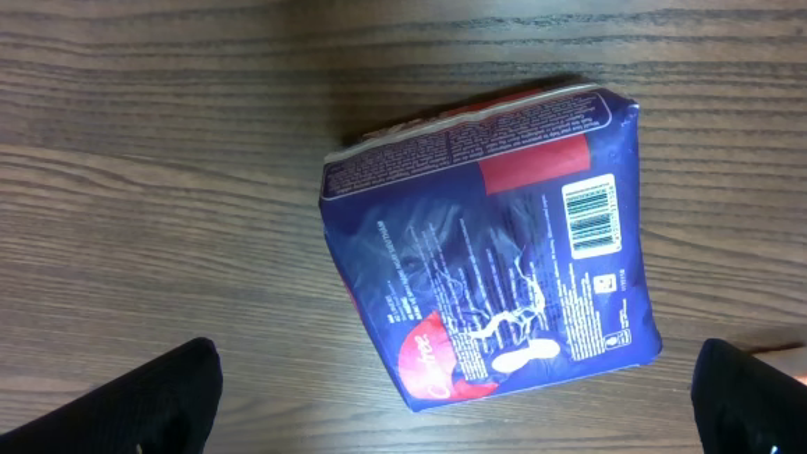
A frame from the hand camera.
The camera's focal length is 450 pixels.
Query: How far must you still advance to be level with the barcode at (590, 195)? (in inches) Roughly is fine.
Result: 3 inches.
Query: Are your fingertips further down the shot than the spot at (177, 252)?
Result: Yes.
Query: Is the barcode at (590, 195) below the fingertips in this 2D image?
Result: No.
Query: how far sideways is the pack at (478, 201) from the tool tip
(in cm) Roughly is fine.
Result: Right 1 centimeter.
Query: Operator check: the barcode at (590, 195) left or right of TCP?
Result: Right.
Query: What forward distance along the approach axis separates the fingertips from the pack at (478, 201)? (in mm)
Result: 73 millimeters.
